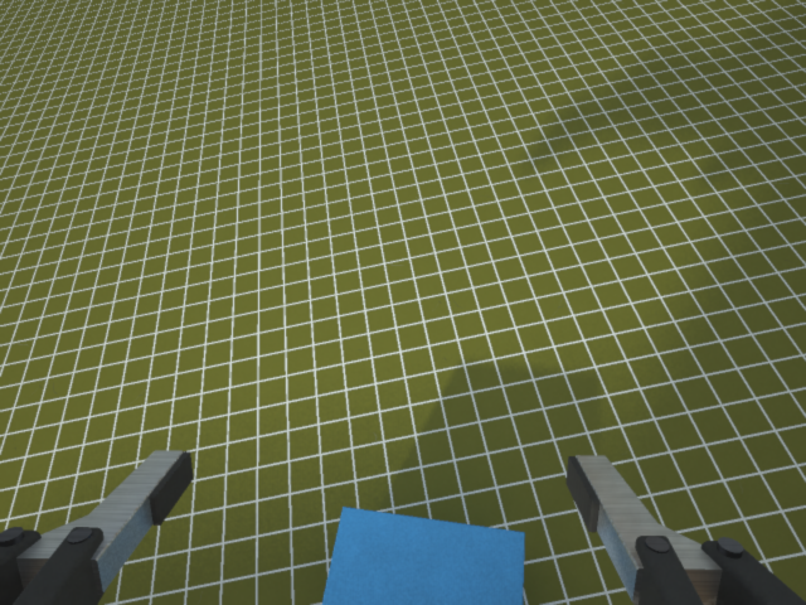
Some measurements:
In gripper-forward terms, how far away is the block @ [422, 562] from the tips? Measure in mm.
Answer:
36 mm.
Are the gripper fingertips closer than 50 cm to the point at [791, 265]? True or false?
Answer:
True.
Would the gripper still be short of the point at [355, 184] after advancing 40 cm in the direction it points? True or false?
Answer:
False.
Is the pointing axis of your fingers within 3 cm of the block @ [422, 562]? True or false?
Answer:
False.
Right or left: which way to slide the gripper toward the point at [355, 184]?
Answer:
Left.
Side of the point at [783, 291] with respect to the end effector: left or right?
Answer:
Right.
